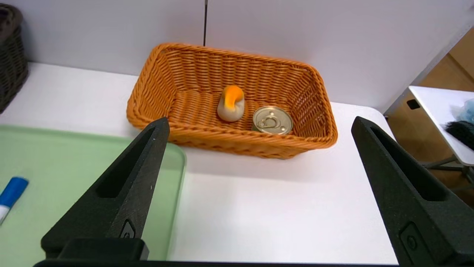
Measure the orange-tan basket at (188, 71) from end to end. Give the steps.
Physical span: about 29.5 cm
Edge pixels: (134, 87), (333, 117)
Apparent span = sqrt((333 - 134)^2 + (117 - 87)^2) = 201 px
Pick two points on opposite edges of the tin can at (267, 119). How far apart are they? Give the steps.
Physical span: about 6.7 cm
Edge pixels: (253, 118), (293, 121)
Apparent span = sqrt((293 - 253)^2 + (121 - 118)^2) = 40 px
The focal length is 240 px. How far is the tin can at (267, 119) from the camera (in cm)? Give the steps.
Depth = focal length * physical span / apparent span = 240 * 6.7 / 40 = 40.2 cm
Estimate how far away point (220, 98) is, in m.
0.430
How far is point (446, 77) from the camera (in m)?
2.383
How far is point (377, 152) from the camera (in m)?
0.104
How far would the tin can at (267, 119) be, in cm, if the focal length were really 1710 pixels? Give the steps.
Depth = focal length * physical span / apparent span = 1710 * 6.7 / 40 = 286.4 cm
